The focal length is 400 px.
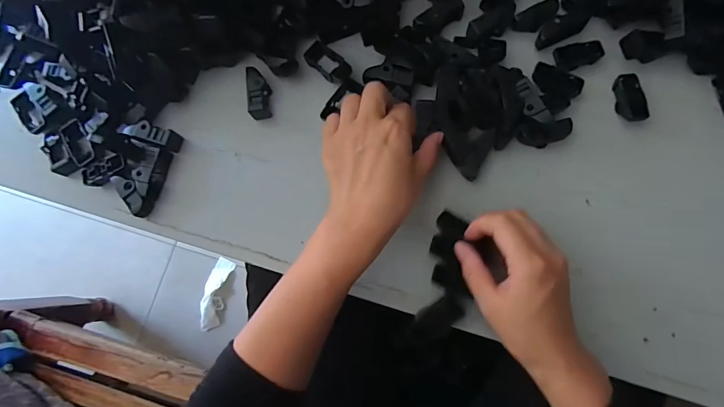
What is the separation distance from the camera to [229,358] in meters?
0.28

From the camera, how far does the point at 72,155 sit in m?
0.39

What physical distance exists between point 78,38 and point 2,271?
1.03m

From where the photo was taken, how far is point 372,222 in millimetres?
287

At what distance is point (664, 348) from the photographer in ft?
1.06

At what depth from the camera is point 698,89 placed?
35.5 cm

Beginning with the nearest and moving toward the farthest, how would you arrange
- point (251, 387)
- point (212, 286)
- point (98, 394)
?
point (251, 387)
point (98, 394)
point (212, 286)

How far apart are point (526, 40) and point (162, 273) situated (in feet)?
3.06

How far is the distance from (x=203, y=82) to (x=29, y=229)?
1003 mm

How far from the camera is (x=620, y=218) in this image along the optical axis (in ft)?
1.13

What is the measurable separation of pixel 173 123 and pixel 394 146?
0.812ft

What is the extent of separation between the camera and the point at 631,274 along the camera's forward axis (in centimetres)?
33.7

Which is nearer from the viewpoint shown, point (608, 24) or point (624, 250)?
point (624, 250)

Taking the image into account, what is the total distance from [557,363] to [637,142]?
218 millimetres

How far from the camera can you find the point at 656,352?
32.1 cm

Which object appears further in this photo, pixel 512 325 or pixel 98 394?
pixel 98 394

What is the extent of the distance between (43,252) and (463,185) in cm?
115.7

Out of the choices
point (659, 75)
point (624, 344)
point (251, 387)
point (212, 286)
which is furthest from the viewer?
point (212, 286)

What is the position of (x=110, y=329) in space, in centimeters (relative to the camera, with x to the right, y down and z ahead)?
(-59.6, 29.7, 95.5)

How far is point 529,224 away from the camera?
0.29m

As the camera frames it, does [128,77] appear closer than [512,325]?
No

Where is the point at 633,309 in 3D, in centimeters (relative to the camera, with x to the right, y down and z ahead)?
(23.1, 9.0, 33.1)

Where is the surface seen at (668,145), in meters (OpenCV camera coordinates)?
(0.275, -0.052, 0.347)
